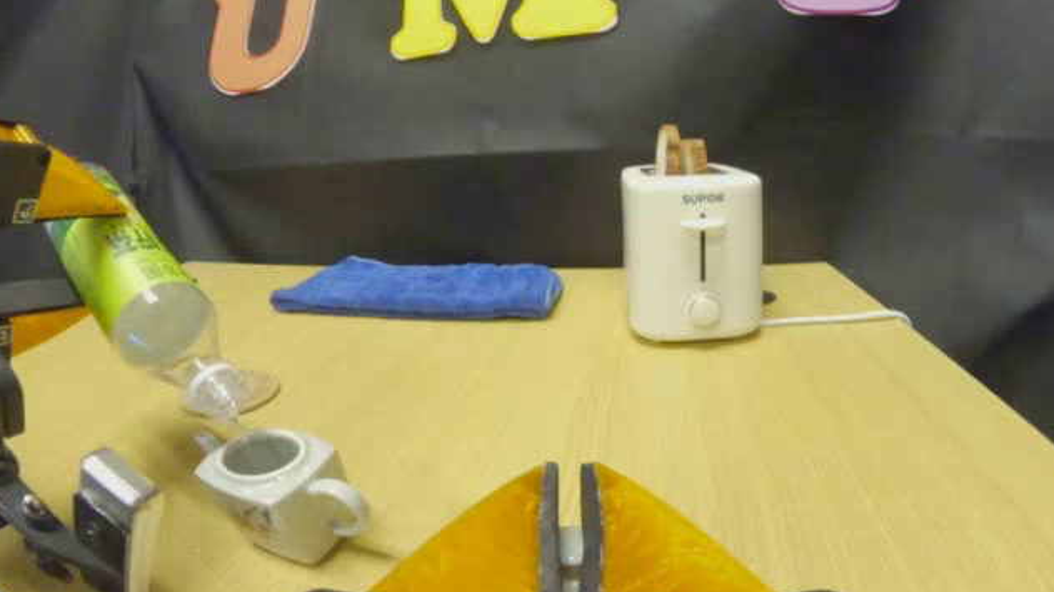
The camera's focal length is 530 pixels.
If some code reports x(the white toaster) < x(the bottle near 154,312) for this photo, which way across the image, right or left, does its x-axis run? left
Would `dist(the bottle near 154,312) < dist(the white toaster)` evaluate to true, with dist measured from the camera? yes
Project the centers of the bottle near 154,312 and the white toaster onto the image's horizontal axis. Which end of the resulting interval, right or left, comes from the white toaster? right
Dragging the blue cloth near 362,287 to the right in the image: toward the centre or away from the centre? toward the centre
